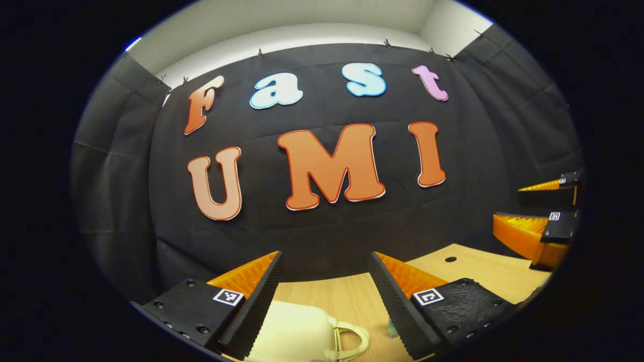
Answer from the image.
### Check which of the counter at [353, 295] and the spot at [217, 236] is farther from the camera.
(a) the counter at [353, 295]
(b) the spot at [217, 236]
b

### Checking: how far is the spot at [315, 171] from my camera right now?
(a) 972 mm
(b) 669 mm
b

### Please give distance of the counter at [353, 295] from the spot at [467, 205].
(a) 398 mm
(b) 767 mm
b

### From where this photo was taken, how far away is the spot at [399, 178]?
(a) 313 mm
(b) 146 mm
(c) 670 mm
c

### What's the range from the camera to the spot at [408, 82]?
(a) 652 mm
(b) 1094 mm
a

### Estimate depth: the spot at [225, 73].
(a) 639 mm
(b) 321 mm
a

